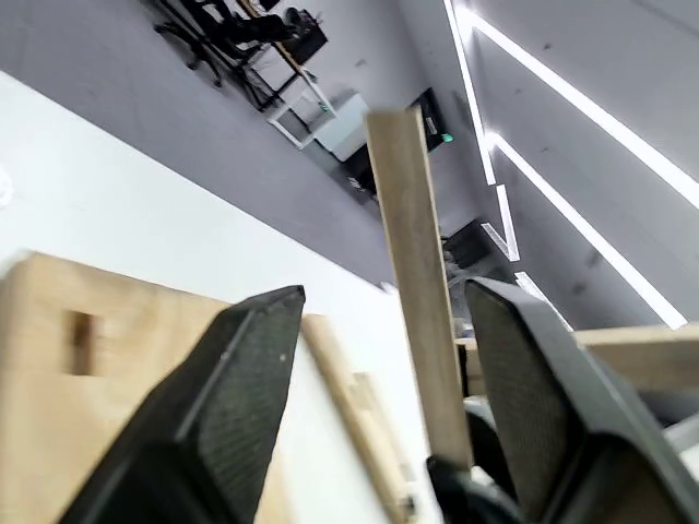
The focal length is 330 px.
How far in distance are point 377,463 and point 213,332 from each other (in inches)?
14.74

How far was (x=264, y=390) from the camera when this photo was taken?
0.073m

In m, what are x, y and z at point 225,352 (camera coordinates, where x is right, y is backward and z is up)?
(-0.025, -0.061, -0.013)

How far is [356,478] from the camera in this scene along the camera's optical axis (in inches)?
13.77

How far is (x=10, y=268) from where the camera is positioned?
0.573 feet

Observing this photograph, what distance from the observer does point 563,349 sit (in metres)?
0.060

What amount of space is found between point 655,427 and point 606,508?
0.015 metres

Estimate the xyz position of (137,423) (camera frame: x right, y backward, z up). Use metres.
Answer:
(-0.035, -0.052, -0.023)

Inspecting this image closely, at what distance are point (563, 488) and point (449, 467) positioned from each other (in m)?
0.124

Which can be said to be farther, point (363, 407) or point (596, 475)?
point (363, 407)

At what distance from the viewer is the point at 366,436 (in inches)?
15.27

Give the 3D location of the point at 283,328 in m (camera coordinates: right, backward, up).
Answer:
(-0.020, -0.084, -0.013)

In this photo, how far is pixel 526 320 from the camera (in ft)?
0.214

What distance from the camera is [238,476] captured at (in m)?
0.063

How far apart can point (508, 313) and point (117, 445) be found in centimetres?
7.3

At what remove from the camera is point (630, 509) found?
46mm

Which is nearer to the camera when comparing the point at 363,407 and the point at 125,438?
the point at 125,438

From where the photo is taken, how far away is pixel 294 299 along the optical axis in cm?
9.2

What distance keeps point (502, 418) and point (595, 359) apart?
27 mm

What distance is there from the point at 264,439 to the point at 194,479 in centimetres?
2.1
